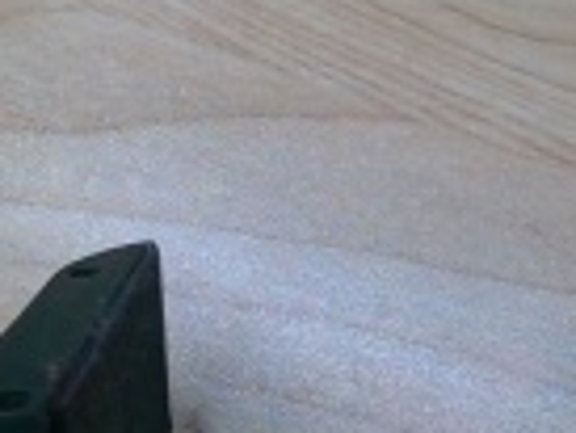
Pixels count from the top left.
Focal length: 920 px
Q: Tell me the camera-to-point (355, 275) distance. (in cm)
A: 11.9 centimeters
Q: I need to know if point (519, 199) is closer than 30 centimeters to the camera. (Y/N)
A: Y
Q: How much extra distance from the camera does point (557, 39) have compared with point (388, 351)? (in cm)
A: 2.6 centimeters
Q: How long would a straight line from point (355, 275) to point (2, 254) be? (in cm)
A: 4.7 centimeters
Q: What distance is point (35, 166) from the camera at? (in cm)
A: 13.1 centimeters
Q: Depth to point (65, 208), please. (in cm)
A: 12.7 centimeters
